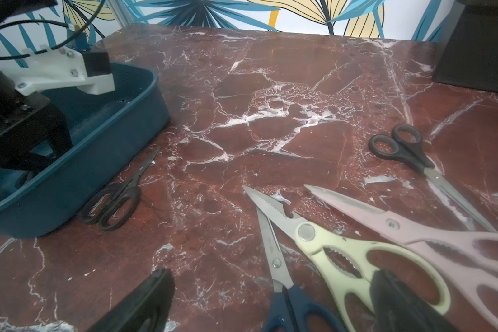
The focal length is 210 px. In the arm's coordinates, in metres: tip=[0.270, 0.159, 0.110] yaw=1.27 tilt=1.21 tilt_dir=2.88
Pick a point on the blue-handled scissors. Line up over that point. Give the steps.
Blue-handled scissors: pixel (293, 305)
Where the gripper would land: (281, 315)
Offset right in the picture ≈ 0.010 m
Offset up in the picture ≈ 0.006 m
Picture right, in the arm's axes = (cos(yaw), sin(yaw)) = (cos(1.27), sin(1.27)) = (0.296, 0.955)
Picture up, in the arm's axes = (-sin(yaw), cos(yaw)) = (-0.955, 0.296)
Move = offset right × picture right + offset up × picture up = 0.010 × (0.296, 0.955) + 0.006 × (-0.955, 0.296) = (-0.003, 0.011) m
Goal = tip + move = (0.270, 0.159) + (-0.003, 0.011) = (0.267, 0.170) m
Distance to move = √((-0.003)² + 0.011²) = 0.011 m
Lined up before the move (within 0.02 m)? 0.011 < 0.02, so yes
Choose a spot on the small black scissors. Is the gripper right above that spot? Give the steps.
Small black scissors: pixel (116, 194)
Where the gripper would land: (281, 315)
Offset right in the picture ≈ -0.197 m
Offset up in the picture ≈ 0.115 m
Picture right, in the arm's axes = (cos(yaw), sin(yaw)) = (cos(1.27), sin(1.27)) = (0.296, 0.955)
Picture up, in the arm's axes = (-sin(yaw), cos(yaw)) = (-0.955, 0.296)
Move = offset right × picture right + offset up × picture up = -0.197 × (0.296, 0.955) + 0.115 × (-0.955, 0.296) = (-0.168, -0.154) m
Goal = tip + move = (0.270, 0.159) + (-0.168, -0.154) = (0.102, 0.005) m
Distance to move = √((-0.168)² + (-0.154)²) = 0.228 m
Lined up (within 0.02 m)? 0.228 ≥ 0.02, so no
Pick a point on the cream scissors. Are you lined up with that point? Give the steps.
Cream scissors: pixel (311, 237)
Where the gripper would land: (281, 315)
Offset right in the picture ≈ 0.029 m
Offset up in the picture ≈ 0.054 m
Picture right, in the arm's axes = (cos(yaw), sin(yaw)) = (cos(1.27), sin(1.27)) = (0.296, 0.955)
Picture up, in the arm's axes = (-sin(yaw), cos(yaw)) = (-0.955, 0.296)
Move = offset right × picture right + offset up × picture up = 0.029 × (0.296, 0.955) + 0.054 × (-0.955, 0.296) = (-0.043, 0.044) m
Goal = tip + move = (0.270, 0.159) + (-0.043, 0.044) = (0.227, 0.203) m
Distance to move = √((-0.043)² + 0.044²) = 0.062 m
Lined up (within 0.02 m)? 0.062 ≥ 0.02, so no
